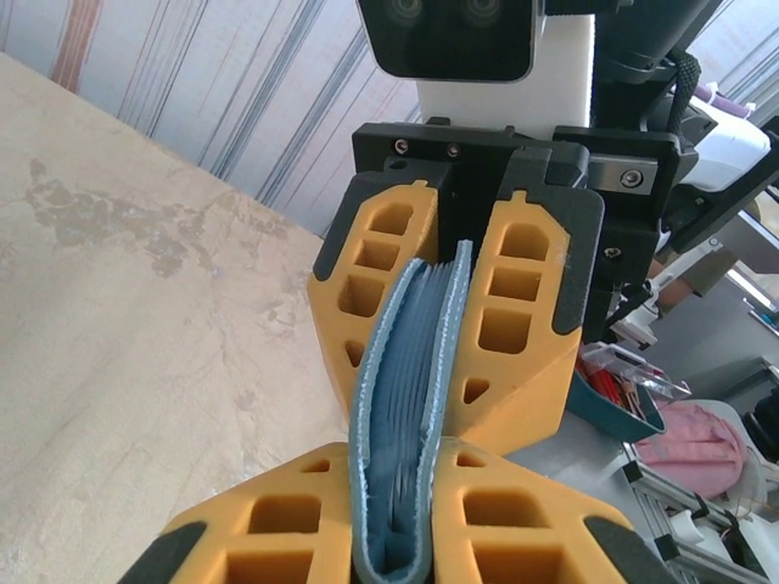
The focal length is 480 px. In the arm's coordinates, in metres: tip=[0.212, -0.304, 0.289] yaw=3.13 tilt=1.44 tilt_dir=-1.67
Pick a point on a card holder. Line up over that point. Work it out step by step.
Card holder: at (410, 364)
Spot straight below the gripper: (388, 461)
Error right in the image ≈ -0.009 m, after correcting for the viewing angle (in raw pixels, the point is right of the landing spot)
Error up in the image ≈ 0.005 m
Image right, in the arm's axes = (cos(yaw), sin(yaw)) = (cos(3.13), sin(3.13)) = (-1.000, 0.012)
Image up, in the arm's axes = (-sin(yaw), cos(yaw)) = (-0.012, -1.000)
Move = error right × image right + error up × image up = -0.009 × (-1.000, 0.012) + 0.005 × (-0.012, -1.000) = (0.009, -0.005) m
New position = tip + move = (0.212, -0.304) + (0.009, -0.005) = (0.221, -0.309) m
Distance to move = √(0.009² + (-0.005)²) = 0.010 m
Already lined up (within 0.02 m)? 0.010 < 0.02, so yes
